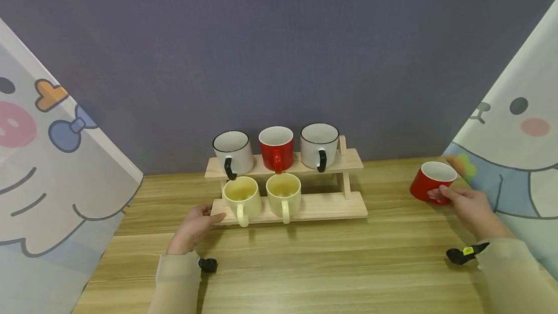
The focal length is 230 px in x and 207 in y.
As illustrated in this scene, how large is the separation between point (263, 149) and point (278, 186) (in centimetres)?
11.3

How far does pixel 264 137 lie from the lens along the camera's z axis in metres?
0.53

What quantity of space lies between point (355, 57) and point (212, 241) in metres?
0.57

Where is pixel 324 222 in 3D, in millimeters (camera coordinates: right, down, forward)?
(119, 188, 587)

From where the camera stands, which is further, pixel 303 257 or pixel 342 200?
pixel 342 200

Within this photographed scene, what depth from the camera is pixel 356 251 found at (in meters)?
0.52

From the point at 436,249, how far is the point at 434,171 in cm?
20.4

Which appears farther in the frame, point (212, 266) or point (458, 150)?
point (458, 150)

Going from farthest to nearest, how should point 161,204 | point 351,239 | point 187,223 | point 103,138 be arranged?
point 161,204, point 103,138, point 351,239, point 187,223

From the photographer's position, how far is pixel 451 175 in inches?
22.35

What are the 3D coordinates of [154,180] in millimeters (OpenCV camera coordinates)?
(-414, 86, 743)

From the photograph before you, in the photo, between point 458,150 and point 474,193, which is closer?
point 474,193

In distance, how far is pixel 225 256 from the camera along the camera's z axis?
1.731ft

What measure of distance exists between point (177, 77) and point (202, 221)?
0.35 m

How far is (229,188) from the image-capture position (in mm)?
542

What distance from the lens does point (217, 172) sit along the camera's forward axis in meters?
0.57

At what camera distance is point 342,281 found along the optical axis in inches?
18.61

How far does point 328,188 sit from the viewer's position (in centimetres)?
71.2

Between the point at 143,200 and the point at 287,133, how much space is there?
0.50 metres

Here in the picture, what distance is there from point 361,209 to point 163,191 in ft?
1.93

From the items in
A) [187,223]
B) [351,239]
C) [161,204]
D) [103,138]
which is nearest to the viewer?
[187,223]

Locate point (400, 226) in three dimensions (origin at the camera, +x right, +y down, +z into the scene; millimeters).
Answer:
(303, 192, 563)

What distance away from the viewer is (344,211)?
552 mm
